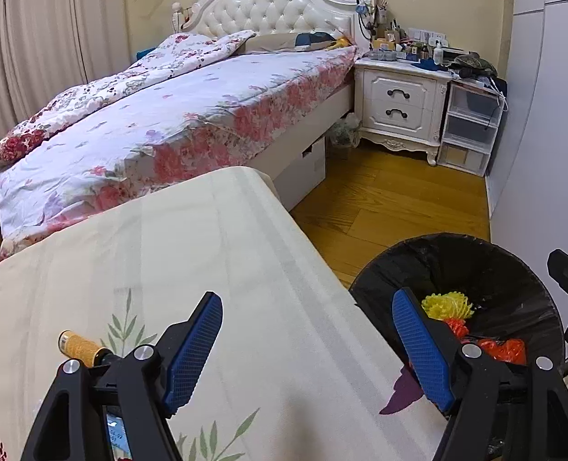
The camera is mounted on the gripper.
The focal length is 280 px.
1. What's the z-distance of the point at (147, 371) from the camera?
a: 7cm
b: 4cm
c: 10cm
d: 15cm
a
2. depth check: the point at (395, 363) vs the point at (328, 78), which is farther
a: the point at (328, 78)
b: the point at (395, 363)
a
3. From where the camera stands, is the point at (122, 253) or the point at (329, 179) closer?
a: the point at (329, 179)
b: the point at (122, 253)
b
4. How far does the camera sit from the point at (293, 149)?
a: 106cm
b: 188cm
a
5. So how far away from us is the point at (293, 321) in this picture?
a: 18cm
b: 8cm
a
